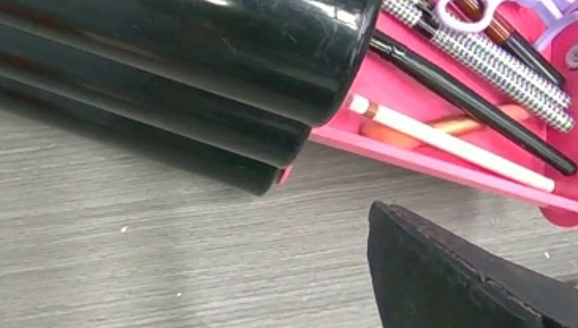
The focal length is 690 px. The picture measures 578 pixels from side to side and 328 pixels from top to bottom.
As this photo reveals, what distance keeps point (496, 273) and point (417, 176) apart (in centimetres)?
30.8

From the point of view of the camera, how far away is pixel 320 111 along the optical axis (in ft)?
0.77

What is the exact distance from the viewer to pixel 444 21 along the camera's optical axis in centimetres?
35.0

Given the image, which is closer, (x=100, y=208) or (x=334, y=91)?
(x=334, y=91)

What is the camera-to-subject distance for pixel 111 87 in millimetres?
283

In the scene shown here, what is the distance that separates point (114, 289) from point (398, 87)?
0.585 ft

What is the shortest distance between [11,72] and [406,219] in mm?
212

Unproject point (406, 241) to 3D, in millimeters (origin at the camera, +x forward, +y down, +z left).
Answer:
(131, 14, -21)

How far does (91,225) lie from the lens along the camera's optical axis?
1.184 ft

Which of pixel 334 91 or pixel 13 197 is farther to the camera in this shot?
pixel 13 197

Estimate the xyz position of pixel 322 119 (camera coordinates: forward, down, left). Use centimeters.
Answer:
(24.0, -1.5, -1.1)

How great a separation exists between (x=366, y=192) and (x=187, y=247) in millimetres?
107

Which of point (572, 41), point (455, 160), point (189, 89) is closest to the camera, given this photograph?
point (189, 89)

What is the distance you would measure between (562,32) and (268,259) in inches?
7.84

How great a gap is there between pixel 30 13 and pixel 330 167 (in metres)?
0.22

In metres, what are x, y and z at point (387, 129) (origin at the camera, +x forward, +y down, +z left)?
(0.329, -0.017, -0.044)

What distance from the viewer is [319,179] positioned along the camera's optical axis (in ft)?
1.30

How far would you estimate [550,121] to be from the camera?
368 millimetres

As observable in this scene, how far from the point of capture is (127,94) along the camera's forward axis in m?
0.28

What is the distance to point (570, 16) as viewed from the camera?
0.38 metres

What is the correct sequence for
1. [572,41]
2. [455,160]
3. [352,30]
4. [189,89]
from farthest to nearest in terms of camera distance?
[572,41], [455,160], [189,89], [352,30]

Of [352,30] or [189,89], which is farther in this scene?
[189,89]

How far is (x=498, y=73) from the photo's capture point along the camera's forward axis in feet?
1.18
